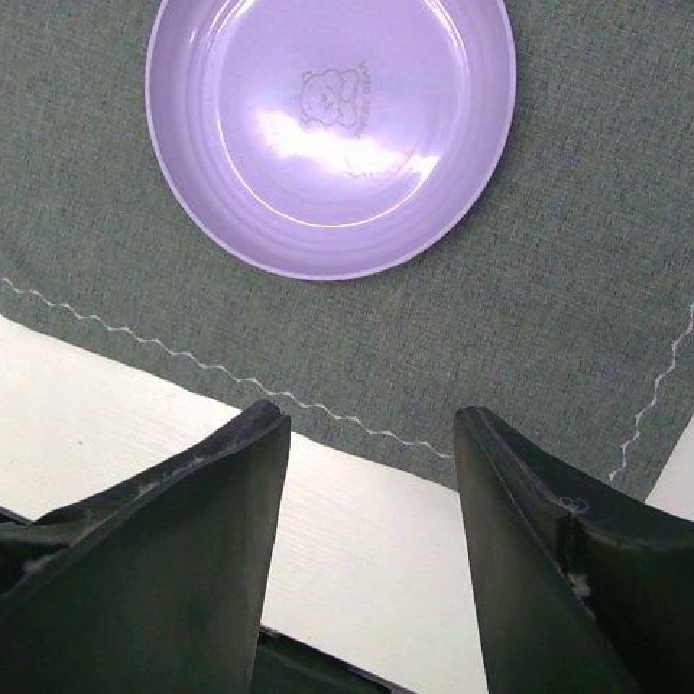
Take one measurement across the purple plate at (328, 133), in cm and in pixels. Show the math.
Real size ~ 19.1 cm
Edge pixels: (152, 140), (505, 140)
Apparent size = 505 - 152 = 353 px
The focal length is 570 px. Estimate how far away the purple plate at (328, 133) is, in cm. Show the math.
Distance from the camera = focal length * real size / apparent size = 570 * 19.1 / 353 = 30.8 cm
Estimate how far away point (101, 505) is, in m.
0.08
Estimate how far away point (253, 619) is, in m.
0.11
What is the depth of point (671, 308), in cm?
30.8
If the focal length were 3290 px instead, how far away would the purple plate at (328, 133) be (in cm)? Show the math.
Distance from the camera = focal length * real size / apparent size = 3290 * 19.1 / 353 = 178.0 cm
